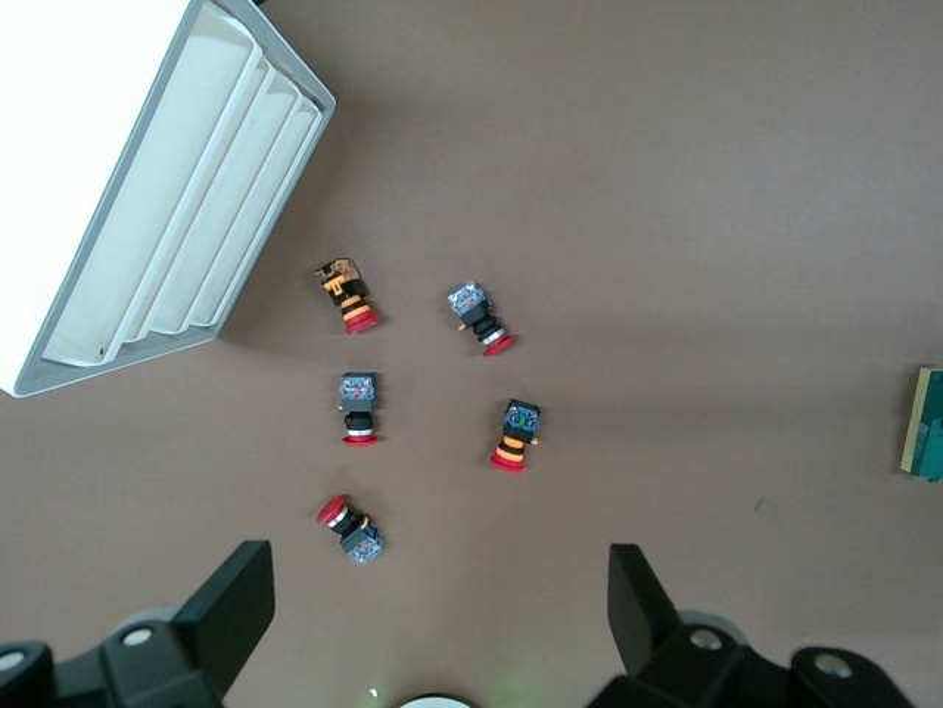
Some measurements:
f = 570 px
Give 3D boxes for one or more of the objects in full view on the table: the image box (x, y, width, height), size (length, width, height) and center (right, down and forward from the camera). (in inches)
- small toy figure: [315, 258, 65, 77]; [3.0, 1.4, 1.5]; [-5.0, -2.4, 23.9] in
- small toy figure: [317, 496, 66, 69]; [3.2, 1.5, 1.2]; [-5.4, 7.9, 25.7] in

